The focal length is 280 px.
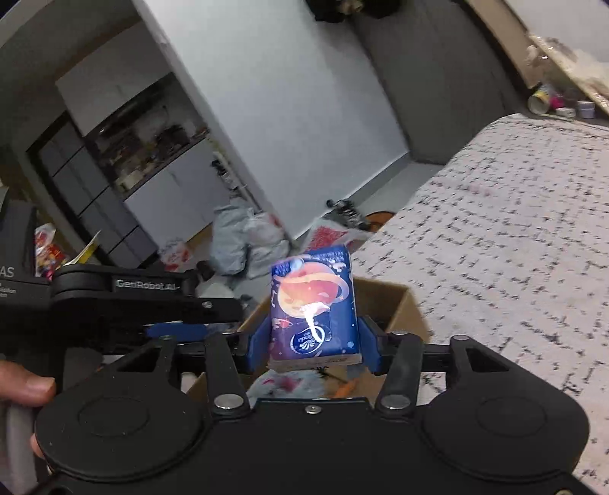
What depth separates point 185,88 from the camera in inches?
43.74

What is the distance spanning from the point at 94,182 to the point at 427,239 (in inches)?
114.69

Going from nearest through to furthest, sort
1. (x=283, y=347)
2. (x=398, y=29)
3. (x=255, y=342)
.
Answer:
(x=255, y=342)
(x=283, y=347)
(x=398, y=29)

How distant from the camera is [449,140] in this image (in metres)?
1.28

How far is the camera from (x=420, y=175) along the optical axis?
1.46 metres

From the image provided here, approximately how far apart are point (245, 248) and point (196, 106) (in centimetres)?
77.1

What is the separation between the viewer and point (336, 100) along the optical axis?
51.00 inches

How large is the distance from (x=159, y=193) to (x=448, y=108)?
2144mm

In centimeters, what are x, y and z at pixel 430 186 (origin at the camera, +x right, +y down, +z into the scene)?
(21.1, -11.4, 47.0)

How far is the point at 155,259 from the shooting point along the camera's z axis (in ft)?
8.36

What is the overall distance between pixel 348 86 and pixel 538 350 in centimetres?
146.1

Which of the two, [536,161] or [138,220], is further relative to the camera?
[138,220]

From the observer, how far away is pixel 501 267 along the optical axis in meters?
0.28

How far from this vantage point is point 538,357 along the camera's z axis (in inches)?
7.25

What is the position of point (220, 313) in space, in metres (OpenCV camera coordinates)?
(-0.057, 0.039, 0.166)

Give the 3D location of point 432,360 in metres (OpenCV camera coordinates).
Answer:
(0.040, 0.037, 0.084)

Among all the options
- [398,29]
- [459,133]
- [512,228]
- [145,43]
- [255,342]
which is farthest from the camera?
[145,43]

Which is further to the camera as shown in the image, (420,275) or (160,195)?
(160,195)

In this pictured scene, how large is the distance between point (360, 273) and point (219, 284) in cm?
130.2

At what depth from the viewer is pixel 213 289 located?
1.55m

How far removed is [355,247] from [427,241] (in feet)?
2.51

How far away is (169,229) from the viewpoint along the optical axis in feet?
7.20

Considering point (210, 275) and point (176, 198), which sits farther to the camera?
point (176, 198)
